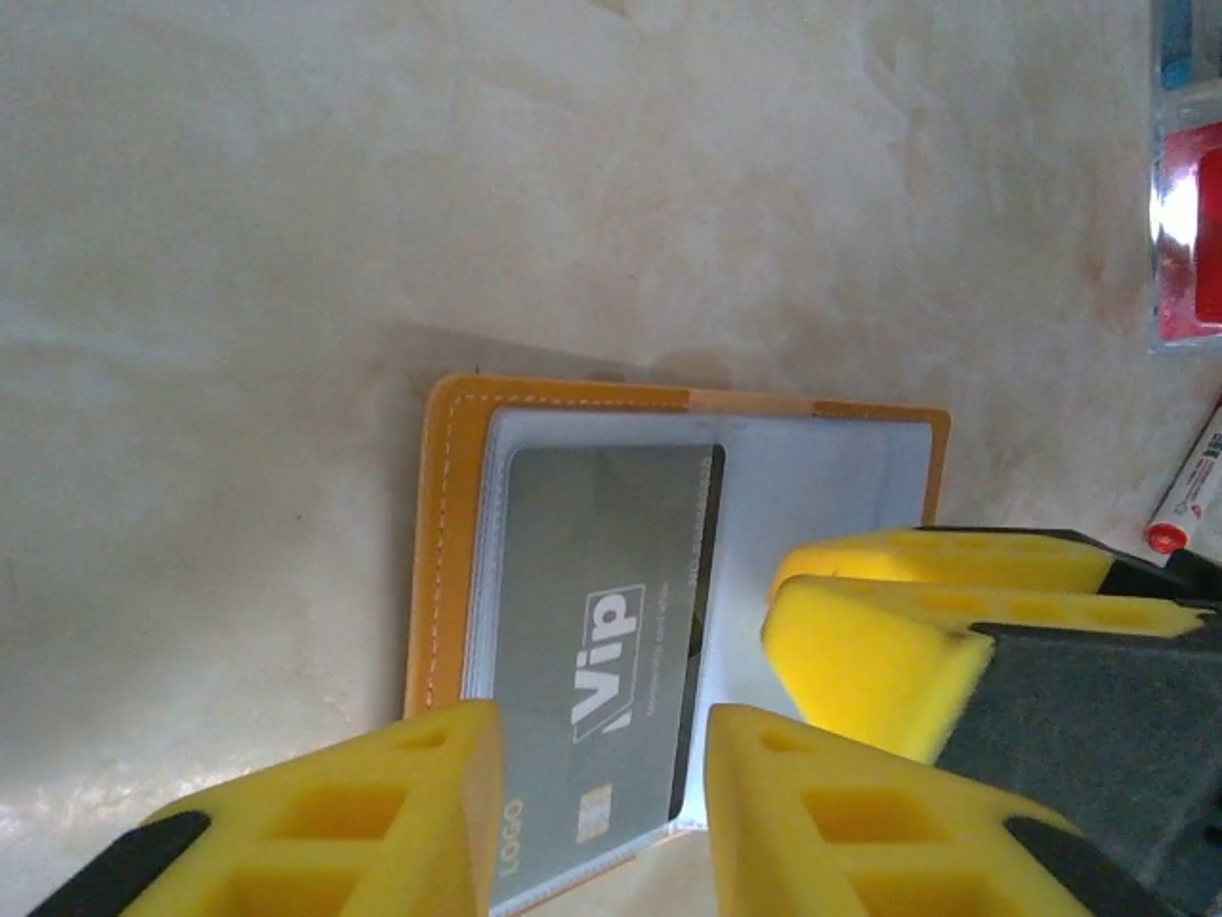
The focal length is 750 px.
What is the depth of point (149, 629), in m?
0.103
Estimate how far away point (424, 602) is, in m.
0.119
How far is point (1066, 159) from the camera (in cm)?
25.0
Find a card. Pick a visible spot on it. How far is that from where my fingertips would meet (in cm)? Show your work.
Where the fingertips would meet: pixel (604, 739), depth ≈ 9.4 cm
Card: pixel (602, 812), depth ≈ 14.9 cm
Ahead = object depth − fingertip depth = 14.9 − 9.4 = 5.5 cm
Right of the fingertips ≈ 0.0 cm
Down from the fingertips ≈ 3.5 cm
Straight-line distance = √(ahead² + right² + down²) = √(5.5² + 0.0² + 3.5²) = 6.5 cm
